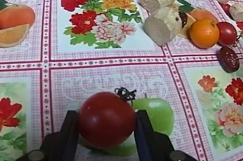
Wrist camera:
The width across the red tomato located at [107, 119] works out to 31 mm.
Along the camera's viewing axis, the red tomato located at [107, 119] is 103 mm out.
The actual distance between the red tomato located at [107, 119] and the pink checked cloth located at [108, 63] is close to 94 mm.
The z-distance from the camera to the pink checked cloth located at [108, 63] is 192 mm.
